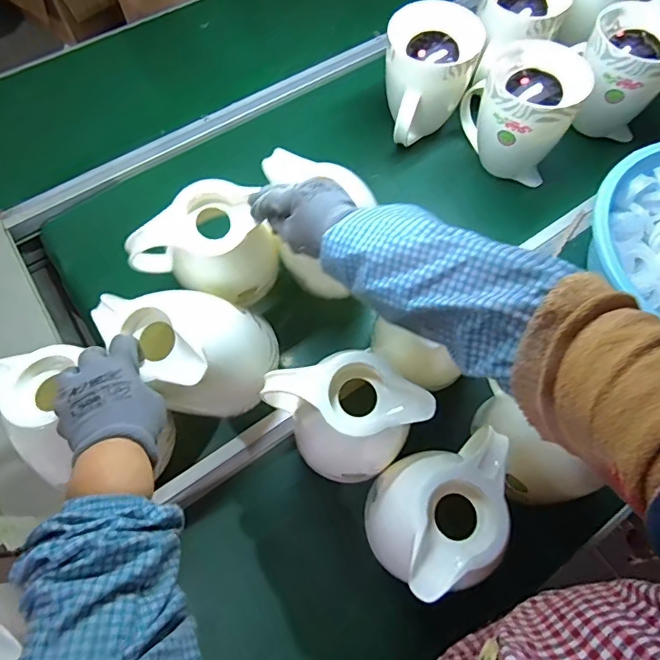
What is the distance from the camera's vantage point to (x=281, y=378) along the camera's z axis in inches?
21.56

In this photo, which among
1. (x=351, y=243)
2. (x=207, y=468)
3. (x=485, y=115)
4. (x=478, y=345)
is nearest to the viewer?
(x=478, y=345)

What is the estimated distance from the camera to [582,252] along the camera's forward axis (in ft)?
2.576

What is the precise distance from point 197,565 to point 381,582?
0.227 metres

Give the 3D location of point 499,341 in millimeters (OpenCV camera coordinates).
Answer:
(127, 7, 365)

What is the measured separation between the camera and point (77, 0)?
6.301 feet

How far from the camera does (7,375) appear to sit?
48.9 centimetres

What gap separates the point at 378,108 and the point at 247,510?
2.226 feet

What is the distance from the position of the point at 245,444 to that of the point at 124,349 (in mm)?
265

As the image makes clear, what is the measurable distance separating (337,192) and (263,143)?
1.420 ft

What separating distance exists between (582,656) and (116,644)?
0.894 ft

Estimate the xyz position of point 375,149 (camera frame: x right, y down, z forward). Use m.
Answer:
(0.082, -0.332, 0.852)

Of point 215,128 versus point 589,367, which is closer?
point 589,367

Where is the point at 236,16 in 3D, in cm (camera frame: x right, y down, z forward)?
(-24.9, -83.6, 121.7)

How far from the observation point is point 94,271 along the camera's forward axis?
821 mm

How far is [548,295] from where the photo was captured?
32.9cm

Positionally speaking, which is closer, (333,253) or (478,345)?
(478,345)

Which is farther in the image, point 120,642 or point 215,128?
point 215,128

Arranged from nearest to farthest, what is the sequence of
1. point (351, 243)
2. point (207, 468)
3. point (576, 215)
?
point (351, 243) → point (207, 468) → point (576, 215)

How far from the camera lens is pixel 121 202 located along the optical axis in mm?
854

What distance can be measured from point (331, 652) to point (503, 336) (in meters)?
0.450

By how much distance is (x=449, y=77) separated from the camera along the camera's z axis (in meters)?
0.729

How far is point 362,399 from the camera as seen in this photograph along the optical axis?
0.533 meters
